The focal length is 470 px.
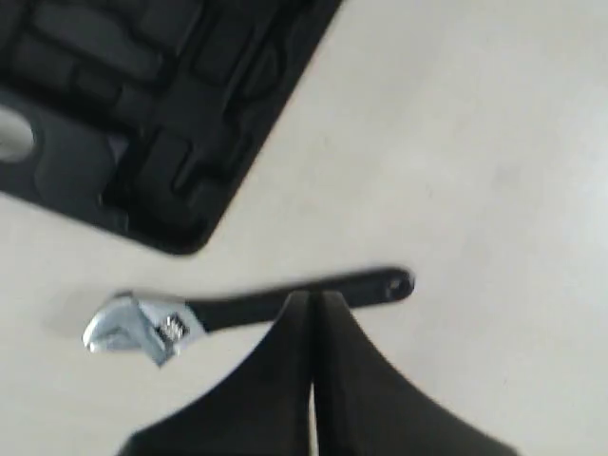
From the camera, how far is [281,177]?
0.856 feet

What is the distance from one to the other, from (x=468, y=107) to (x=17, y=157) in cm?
23.8

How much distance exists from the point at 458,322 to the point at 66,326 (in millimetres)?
241

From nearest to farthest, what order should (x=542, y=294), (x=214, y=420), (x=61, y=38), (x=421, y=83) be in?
(x=214, y=420) → (x=61, y=38) → (x=421, y=83) → (x=542, y=294)

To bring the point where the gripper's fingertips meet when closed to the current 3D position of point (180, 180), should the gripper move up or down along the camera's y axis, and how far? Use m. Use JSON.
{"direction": "up", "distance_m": 0.048}

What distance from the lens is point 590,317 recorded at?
1.115ft

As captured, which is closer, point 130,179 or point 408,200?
point 130,179

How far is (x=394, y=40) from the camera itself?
0.255m

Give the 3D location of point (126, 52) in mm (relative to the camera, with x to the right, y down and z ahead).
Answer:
(-77, -69, 207)

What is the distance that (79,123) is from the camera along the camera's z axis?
21.1 centimetres

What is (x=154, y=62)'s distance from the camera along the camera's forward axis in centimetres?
21.0

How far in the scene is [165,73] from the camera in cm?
21.3

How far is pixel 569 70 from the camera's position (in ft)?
0.939

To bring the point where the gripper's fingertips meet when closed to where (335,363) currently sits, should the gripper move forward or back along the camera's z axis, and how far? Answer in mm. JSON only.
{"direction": "back", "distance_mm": 38}

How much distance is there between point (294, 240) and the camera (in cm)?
27.2

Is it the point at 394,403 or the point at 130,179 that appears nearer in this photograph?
the point at 394,403

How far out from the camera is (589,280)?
330 mm

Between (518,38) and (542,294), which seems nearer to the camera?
(518,38)

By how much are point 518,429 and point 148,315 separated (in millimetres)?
290

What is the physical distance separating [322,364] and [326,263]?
189 mm

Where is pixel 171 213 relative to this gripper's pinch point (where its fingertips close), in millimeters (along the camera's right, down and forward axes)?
(-68, -32, 118)

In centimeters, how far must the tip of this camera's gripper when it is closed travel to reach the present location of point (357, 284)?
16.1

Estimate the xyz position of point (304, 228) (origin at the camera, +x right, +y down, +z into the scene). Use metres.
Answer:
(0.001, 0.011, 0.271)

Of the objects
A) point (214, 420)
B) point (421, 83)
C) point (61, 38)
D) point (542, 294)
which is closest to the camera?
point (214, 420)

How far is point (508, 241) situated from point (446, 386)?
11.1cm

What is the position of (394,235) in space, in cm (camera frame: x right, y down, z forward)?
(5.6, 1.6, 28.6)

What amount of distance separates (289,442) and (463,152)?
255mm
